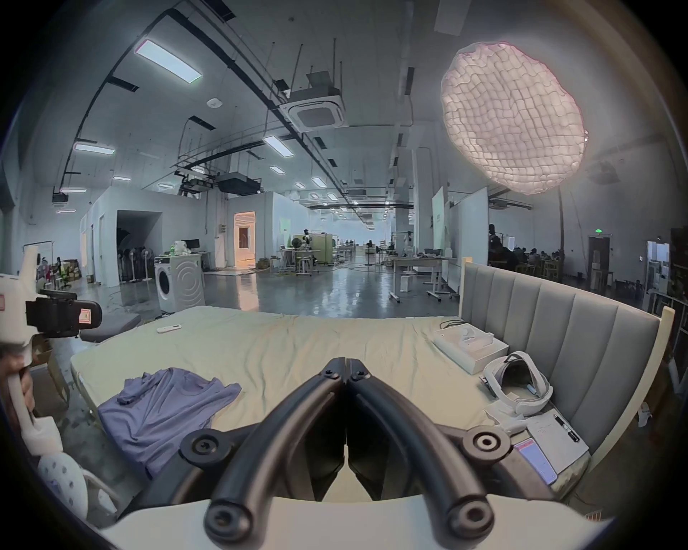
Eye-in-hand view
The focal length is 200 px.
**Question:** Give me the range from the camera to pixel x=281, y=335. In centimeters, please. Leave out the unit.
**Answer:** 95.8

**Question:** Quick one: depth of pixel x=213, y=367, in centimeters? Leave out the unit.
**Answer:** 62.2

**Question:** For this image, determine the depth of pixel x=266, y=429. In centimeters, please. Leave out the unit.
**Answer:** 5.1

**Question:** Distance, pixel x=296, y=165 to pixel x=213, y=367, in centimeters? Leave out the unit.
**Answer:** 799.3

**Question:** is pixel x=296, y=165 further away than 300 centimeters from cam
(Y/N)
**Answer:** Y

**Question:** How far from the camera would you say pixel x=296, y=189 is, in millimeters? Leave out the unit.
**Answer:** 7549

